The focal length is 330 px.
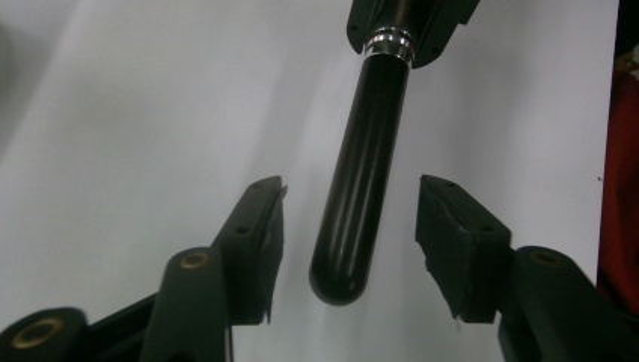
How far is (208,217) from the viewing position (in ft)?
0.489

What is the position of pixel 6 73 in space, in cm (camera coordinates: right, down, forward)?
(-15.0, -5.2, 15.6)

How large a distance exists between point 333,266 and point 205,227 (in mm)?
80

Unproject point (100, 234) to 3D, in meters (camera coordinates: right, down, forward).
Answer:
(-0.097, 0.024, 0.143)

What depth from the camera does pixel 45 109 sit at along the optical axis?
154 millimetres

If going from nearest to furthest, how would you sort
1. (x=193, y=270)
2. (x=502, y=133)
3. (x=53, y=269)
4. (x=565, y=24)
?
(x=193, y=270) < (x=53, y=269) < (x=502, y=133) < (x=565, y=24)

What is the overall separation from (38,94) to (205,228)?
0.342 feet

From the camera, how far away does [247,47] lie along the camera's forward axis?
0.171 meters

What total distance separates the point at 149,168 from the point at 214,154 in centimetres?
3.0

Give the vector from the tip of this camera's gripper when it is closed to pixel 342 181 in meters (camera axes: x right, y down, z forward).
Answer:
(-0.003, -0.007, -0.016)

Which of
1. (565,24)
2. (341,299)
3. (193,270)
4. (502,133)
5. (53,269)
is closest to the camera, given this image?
(193,270)

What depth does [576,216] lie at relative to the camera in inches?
6.53

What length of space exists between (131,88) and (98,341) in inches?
5.41

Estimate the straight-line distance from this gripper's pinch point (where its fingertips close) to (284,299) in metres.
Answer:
0.060

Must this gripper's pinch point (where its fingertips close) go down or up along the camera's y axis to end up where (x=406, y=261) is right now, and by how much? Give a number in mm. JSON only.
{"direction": "down", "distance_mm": 30}

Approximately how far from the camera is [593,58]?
7.48 inches

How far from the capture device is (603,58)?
19.1 centimetres

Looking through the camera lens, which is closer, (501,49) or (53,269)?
(53,269)

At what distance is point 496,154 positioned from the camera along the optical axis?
0.170 metres

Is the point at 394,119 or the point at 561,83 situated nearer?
the point at 394,119

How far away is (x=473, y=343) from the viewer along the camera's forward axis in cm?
14.7

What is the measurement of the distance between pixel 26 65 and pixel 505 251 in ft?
0.703

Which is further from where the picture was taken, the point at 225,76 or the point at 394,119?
the point at 225,76

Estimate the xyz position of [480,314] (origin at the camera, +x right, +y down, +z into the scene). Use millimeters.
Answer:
(37, 31, 75)

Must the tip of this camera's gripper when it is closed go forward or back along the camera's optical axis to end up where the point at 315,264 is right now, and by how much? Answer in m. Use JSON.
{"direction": "back", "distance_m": 0.019}

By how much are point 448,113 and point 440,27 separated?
0.222 feet

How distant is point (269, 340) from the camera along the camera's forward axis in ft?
0.458
